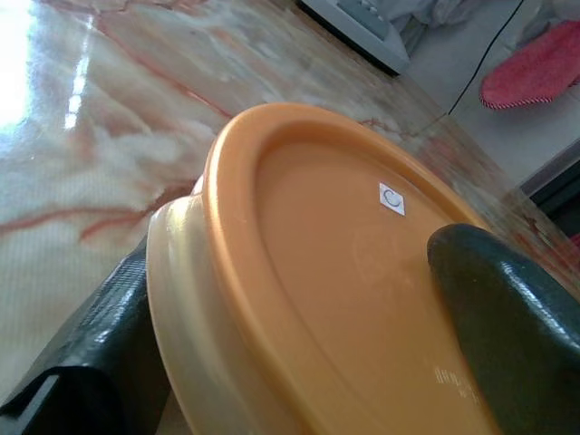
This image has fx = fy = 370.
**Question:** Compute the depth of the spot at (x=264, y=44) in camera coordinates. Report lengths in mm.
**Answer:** 348mm

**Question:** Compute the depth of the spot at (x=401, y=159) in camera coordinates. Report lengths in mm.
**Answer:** 153mm

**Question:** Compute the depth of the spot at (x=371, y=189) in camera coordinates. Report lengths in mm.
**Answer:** 131mm

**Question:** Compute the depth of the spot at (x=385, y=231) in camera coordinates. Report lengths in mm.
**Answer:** 118mm

